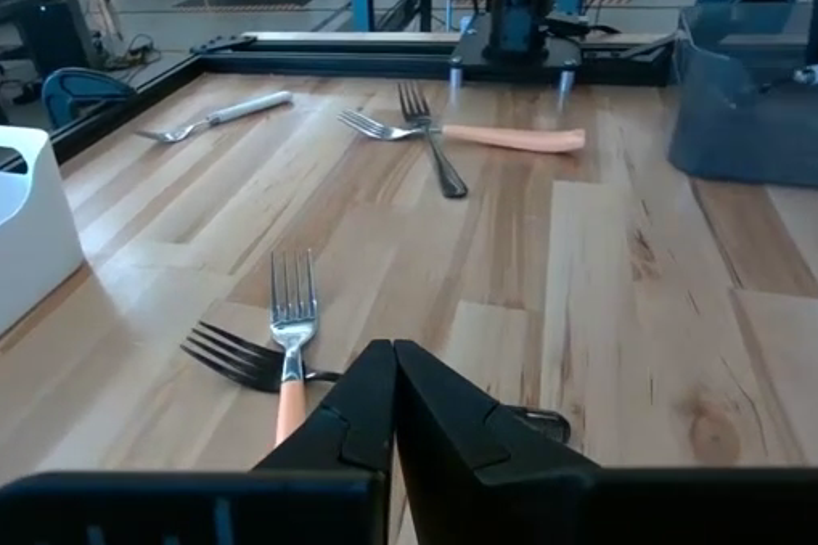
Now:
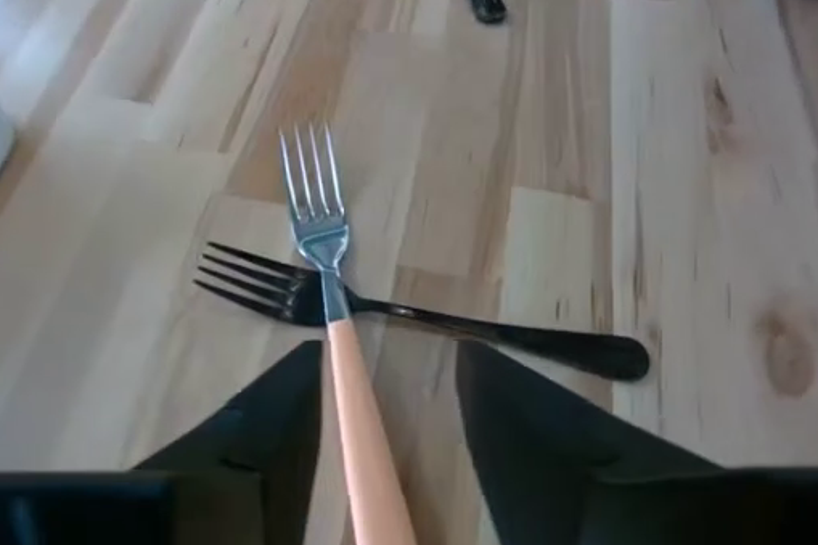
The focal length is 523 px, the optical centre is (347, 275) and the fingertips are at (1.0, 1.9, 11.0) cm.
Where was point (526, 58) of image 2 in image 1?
[480, 218]
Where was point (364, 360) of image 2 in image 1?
[307, 414]
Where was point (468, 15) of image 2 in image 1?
[437, 193]
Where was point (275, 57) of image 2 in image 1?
[286, 217]
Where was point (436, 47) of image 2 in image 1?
[409, 212]
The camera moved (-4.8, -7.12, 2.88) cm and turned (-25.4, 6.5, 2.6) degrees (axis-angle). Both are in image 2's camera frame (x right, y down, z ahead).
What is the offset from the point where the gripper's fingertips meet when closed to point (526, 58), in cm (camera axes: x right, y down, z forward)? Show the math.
In image 1: (480, 218)
Lens distortion: small
With the camera's turn undone = (480, 218) rotated by (25.4, -6.5, -2.6) degrees = (425, -48)
Disparity in y = -48 - 58 = -106 px
Pixels from centre = -48 - 275 = -323 px
Depth = (focal length * move down - pixels from centre * move ahead) / disparity = (523 * (-7.12) - (-323) * 2.88) / (-106) = (-3723.76 - (-930.24)) / (-106) = -2793.52 / (-106) = 26.4 cm
Right of the camera = (x - centre x) * depth / focal length = (526 - 347) * 26.4 / 523 = 9.0 cm
Down from the camera = (y - centre y) * depth / focal length = (58 - 275) * 26.4 / 523 = -11.0 cm
Offset = (right, down, depth) - fingertips = (9.0, -11.0, 26.4) - (1.0, 1.9, 11.0) = (8.0, -12.9, 15.4) cm
If I closed now, would that point be between the fingertips? no
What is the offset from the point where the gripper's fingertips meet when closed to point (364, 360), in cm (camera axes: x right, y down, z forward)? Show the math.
In image 1: (307, 414)
Lens distortion: small
With the camera's turn undone = (307, 414) rotated by (25.4, -6.5, -2.6) degrees = (248, 181)
Disparity in y = 181 - 360 = -179 px
Pixels from centre = 181 - 275 = -94 px
Depth = (focal length * move down - pixels from centre * move ahead) / disparity = (523 * (-7.12) - (-94) * 2.88) / (-179) = (-3723.76 - (-270.72)) / (-179) = -3453.04 / (-179) = 19.3 cm
Right of the camera = (x - centre x) * depth / focal length = (364 - 347) * 19.3 / 523 = 0.6 cm
Down from the camera = (y - centre y) * depth / focal length = (360 - 275) * 19.3 / 523 = 3.1 cm
Offset = (right, down, depth) - fingertips = (0.6, 3.1, 19.3) - (1.0, 1.9, 11.0) = (-0.4, 1.2, 8.3) cm
If I closed now, would that point be between the fingertips? no
